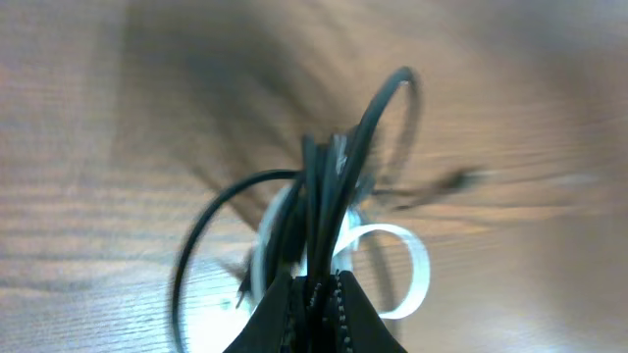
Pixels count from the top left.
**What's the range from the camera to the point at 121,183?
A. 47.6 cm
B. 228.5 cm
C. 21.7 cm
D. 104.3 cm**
C

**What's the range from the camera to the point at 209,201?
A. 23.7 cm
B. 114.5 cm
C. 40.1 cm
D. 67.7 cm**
A

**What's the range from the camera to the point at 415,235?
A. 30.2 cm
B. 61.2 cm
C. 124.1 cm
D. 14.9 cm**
A

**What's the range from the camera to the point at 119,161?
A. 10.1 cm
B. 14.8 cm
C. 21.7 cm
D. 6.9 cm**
C

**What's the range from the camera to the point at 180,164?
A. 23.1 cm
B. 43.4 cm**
A

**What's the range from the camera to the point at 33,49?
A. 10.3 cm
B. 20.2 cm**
B

